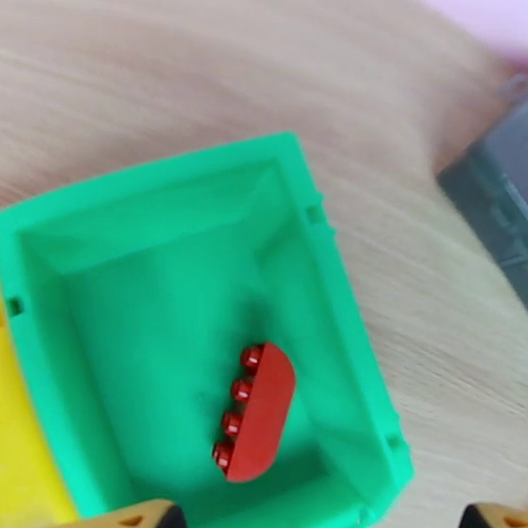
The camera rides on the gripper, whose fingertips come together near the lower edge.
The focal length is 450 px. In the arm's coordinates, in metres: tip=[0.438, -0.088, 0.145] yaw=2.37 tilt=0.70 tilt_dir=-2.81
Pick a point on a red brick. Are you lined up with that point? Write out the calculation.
Red brick: pixel (257, 412)
Spot straight below the gripper: (242, 449)
Gap right in the picture ≈ 0.007 m
Gap up in the picture ≈ 0.016 m
Picture right, in the arm's axes = (cos(yaw), sin(yaw)) = (cos(2.37), sin(2.37)) = (-0.717, 0.697)
Picture up, in the arm's axes = (-sin(yaw), cos(yaw)) = (-0.697, -0.717)
Move = gap right * picture right + gap up * picture up = 0.007 * (-0.717, 0.697) + 0.016 * (-0.697, -0.717) = (-0.016, -0.007) m
Goal = tip + move = (0.438, -0.088) + (-0.016, -0.007) = (0.422, -0.095) m
Distance to move = sqrt((-0.016)^2 + (-0.007)^2) = 0.017 m
Lined up (within 0.02 m)? 0.017 < 0.02, so yes
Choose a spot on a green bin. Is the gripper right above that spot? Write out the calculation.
Green bin: pixel (159, 178)
Spot straight below the gripper: (242, 449)
Gap right in the picture ≈ -0.042 m
Gap up in the picture ≈ 0.099 m
Picture right, in the arm's axes = (cos(yaw), sin(yaw)) = (cos(2.37), sin(2.37)) = (-0.717, 0.697)
Picture up, in the arm's axes = (-sin(yaw), cos(yaw)) = (-0.697, -0.717)
Move = gap right * picture right + gap up * picture up = -0.042 * (-0.717, 0.697) + 0.099 * (-0.697, -0.717) = (-0.039, -0.100) m
Goal = tip + move = (0.438, -0.088) + (-0.039, -0.100) = (0.399, -0.188) m
Distance to move = sqrt((-0.039)^2 + (-0.100)^2) = 0.107 m
Lined up (within 0.02 m)? 0.107 >= 0.02, so no
